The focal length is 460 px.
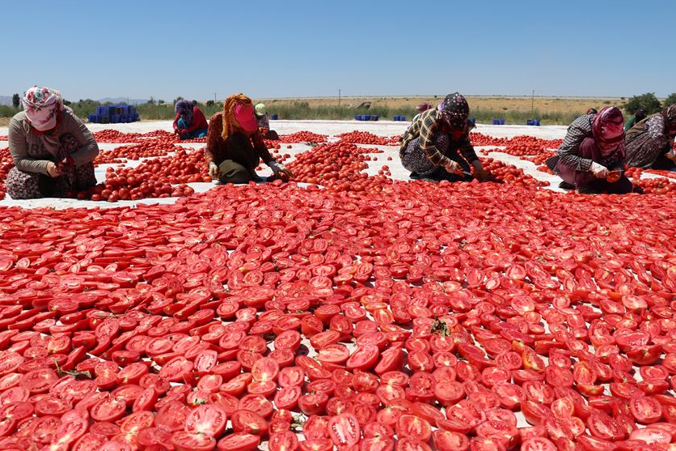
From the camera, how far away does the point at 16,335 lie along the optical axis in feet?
8.43

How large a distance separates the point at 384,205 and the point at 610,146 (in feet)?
12.7

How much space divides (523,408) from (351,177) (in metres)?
6.16

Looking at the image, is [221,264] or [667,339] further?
[221,264]

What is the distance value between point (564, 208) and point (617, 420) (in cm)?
395

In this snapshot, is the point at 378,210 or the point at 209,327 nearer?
the point at 209,327

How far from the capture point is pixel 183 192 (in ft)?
21.2

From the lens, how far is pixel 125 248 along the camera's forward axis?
3.78 m

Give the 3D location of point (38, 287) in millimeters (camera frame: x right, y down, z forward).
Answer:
(-2019, 419, 3070)

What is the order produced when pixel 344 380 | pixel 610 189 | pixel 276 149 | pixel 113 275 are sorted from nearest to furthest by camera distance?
pixel 344 380 → pixel 113 275 → pixel 610 189 → pixel 276 149

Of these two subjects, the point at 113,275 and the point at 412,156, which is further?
the point at 412,156

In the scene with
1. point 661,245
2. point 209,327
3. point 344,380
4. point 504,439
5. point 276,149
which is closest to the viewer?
point 504,439

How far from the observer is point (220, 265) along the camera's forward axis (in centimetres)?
356

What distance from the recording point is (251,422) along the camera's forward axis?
6.54ft

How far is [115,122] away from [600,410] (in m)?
28.3

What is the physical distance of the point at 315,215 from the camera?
4600 millimetres

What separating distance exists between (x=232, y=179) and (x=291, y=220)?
3.17 m

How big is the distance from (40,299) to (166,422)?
1495mm

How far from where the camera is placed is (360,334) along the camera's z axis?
2.73 meters

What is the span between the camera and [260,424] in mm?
1987

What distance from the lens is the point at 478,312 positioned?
9.73 feet

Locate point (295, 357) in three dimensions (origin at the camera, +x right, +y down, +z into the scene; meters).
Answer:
(-0.24, 0.73, 2.54)

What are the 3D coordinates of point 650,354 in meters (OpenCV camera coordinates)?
(1.73, 0.71, 2.57)
